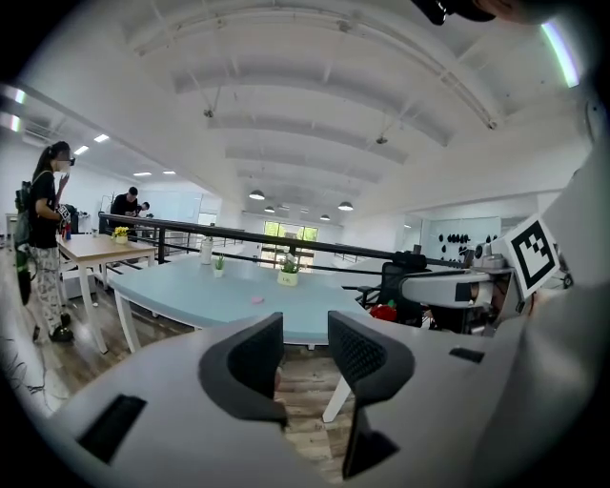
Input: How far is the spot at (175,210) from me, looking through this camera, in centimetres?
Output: 402.7 cm
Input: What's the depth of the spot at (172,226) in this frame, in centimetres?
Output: 112.4 cm
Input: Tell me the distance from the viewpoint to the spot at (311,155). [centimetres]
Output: 398.7 cm
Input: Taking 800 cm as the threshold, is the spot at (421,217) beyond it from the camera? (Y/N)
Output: N
